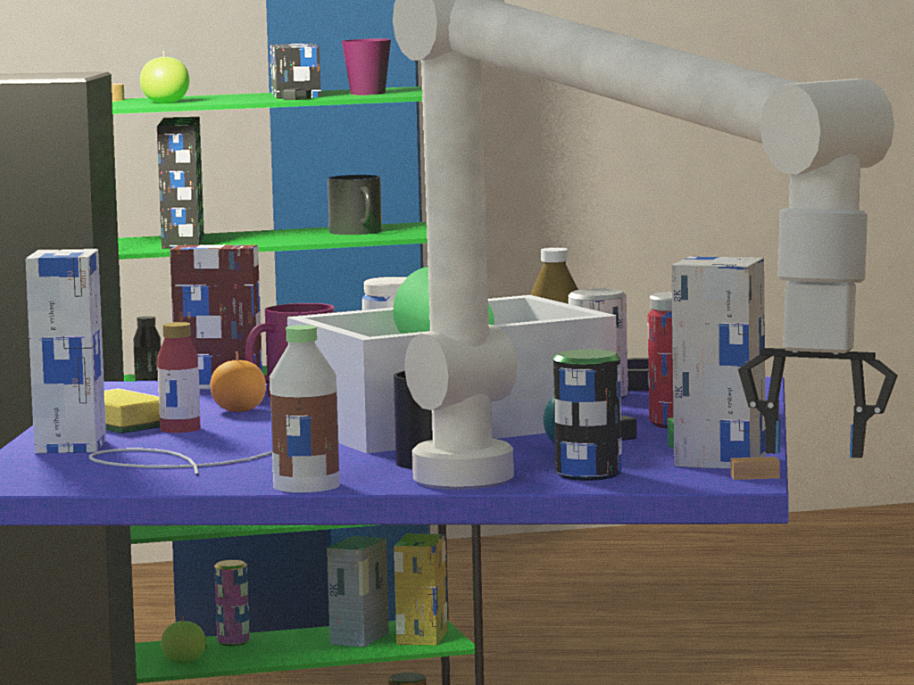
So how far away from us is the box at pixel column 217, row 301 in this picture (m)? Roughly is fine. Leave out the unit.
=> 3.5
How far does the camera sit from the bottle at pixel column 178, row 380 (m)? Roughly is fine. Leave out the unit.
=> 3.3
Give me the depth of the surface at column 162, row 300. Report lengths in m. Roughly is fine. Leave out the unit.
=> 6.5
If you measured from the camera, would the surface at column 847, row 163 or the surface at column 413, row 320 be closer?
=> surface at column 847, row 163
